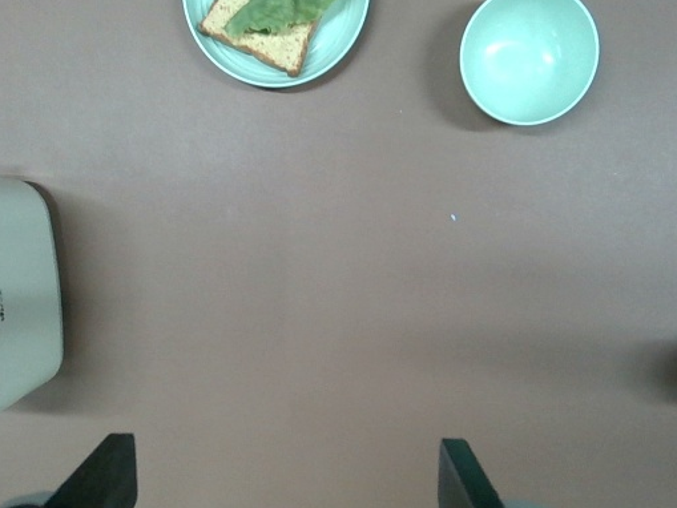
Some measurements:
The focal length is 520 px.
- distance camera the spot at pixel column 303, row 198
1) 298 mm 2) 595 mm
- 2
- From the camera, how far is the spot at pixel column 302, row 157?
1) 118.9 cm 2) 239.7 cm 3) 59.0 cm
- 3
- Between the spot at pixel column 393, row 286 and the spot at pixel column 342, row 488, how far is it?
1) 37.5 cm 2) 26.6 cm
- 2
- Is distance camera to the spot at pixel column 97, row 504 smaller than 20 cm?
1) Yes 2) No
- 1
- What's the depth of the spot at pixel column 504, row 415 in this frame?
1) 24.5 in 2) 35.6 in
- 1
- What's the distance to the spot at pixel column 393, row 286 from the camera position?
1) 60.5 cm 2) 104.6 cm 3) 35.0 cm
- 1
